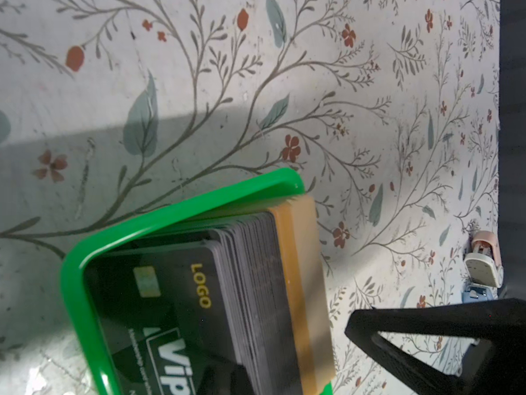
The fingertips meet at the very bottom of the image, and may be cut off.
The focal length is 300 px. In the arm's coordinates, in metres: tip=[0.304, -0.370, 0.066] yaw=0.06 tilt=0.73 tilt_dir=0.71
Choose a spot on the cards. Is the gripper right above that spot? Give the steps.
Cards: pixel (240, 297)
Spot straight below the gripper: (192, 361)
Error right in the image: about 0.011 m
Error up in the image: about 0.023 m
Image right, in the arm's axes = (cos(yaw), sin(yaw)) = (cos(0.06), sin(0.06)) = (0.998, 0.060)
Image up, in the arm's axes = (-sin(yaw), cos(yaw)) = (-0.060, 0.998)
Move = error right * image right + error up * image up = 0.011 * (0.998, 0.060) + 0.023 * (-0.060, 0.998) = (0.010, 0.024) m
New position = tip + move = (0.304, -0.370) + (0.010, 0.024) = (0.314, -0.346) m
Distance to move = sqrt(0.010^2 + 0.024^2) = 0.026 m
Lined up (within 0.02 m)? 0.026 >= 0.02, so no
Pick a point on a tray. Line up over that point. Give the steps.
Tray: pixel (74, 278)
Spot straight below the gripper: (192, 361)
Error right in the image: about -0.040 m
Error up in the image: about 0.036 m
Image right, in the arm's axes = (cos(yaw), sin(yaw)) = (cos(0.06), sin(0.06)) = (0.998, 0.060)
Image up, in the arm's axes = (-sin(yaw), cos(yaw)) = (-0.060, 0.998)
Move = error right * image right + error up * image up = -0.040 * (0.998, 0.060) + 0.036 * (-0.060, 0.998) = (-0.042, 0.034) m
New position = tip + move = (0.304, -0.370) + (-0.042, 0.034) = (0.262, -0.336) m
Distance to move = sqrt((-0.042)^2 + 0.034^2) = 0.054 m
Lined up before the move (within 0.02 m)? 0.054 >= 0.02, so no
